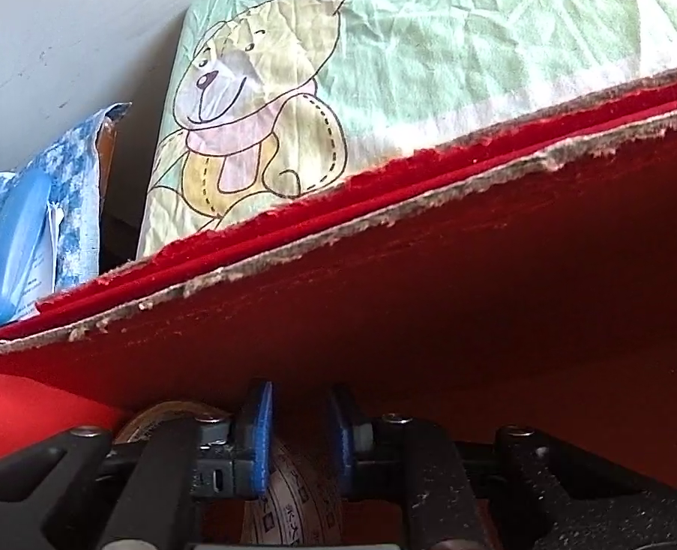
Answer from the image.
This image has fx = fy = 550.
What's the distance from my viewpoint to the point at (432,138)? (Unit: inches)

10.5

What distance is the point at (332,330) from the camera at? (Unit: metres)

0.140

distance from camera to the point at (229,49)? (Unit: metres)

0.394

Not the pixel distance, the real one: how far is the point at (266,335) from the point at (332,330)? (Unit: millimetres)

17

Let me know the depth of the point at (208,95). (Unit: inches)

14.9

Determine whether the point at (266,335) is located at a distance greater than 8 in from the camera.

nope

